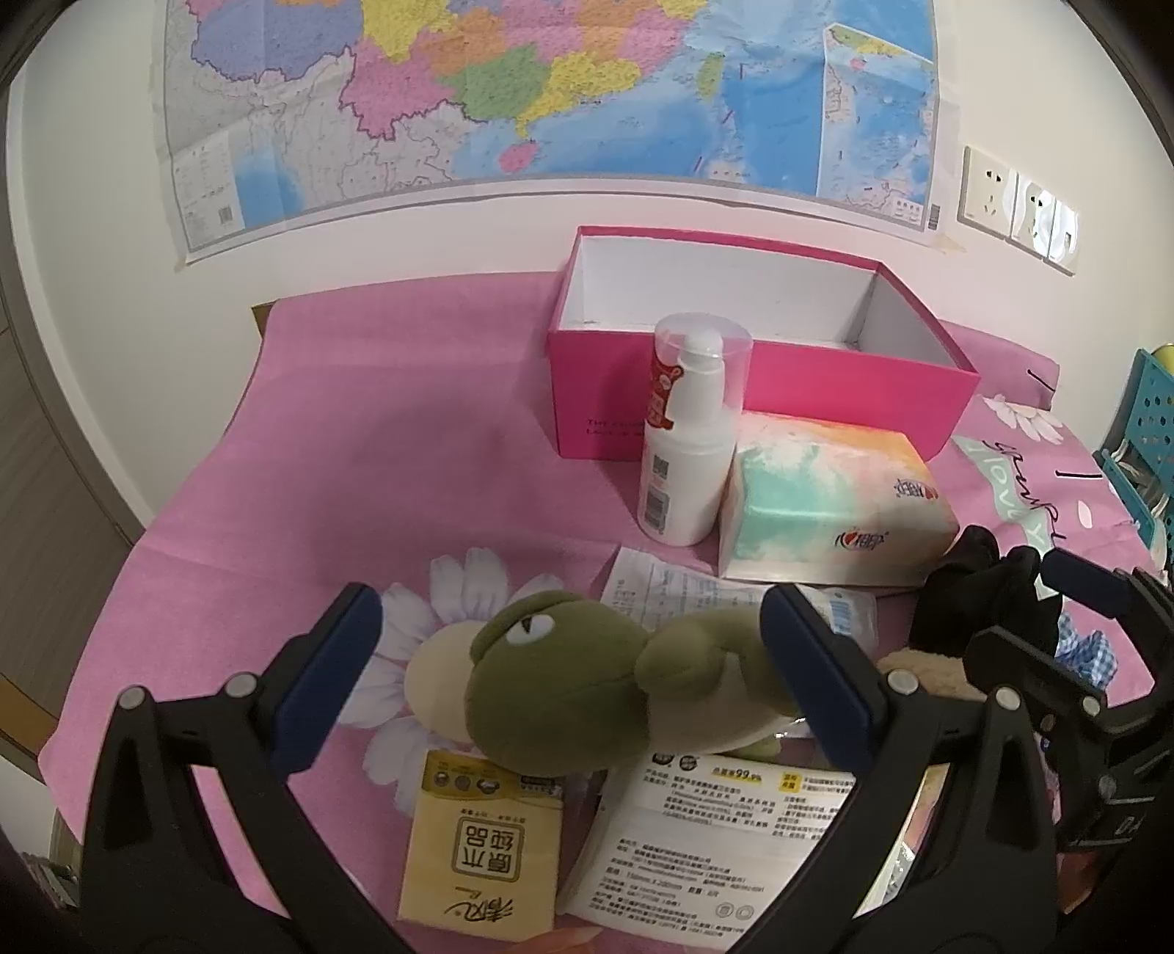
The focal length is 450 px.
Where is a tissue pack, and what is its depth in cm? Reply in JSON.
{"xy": [830, 507], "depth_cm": 17.7}
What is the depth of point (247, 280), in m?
0.434
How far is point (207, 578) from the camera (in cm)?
21.1
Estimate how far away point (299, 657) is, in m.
0.070
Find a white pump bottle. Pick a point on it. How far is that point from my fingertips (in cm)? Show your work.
Where the fingertips would meet: pixel (568, 578), depth ≈ 13.1 cm
White pump bottle: pixel (687, 456), depth ≈ 19.7 cm
Forward = object depth - fingertip depth = 19.7 - 13.1 = 6.6 cm
Right of the fingertips ≈ 5.3 cm
Down from the fingertips ≈ -3.7 cm
Total distance = sqrt(forward^2 + right^2 + down^2) = sqrt(6.6^2 + 5.3^2 + (-3.7)^2) = 9.2 cm
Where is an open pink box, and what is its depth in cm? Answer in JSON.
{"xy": [814, 381], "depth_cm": 22.2}
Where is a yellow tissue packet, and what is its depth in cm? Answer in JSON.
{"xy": [485, 845], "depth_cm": 10.9}
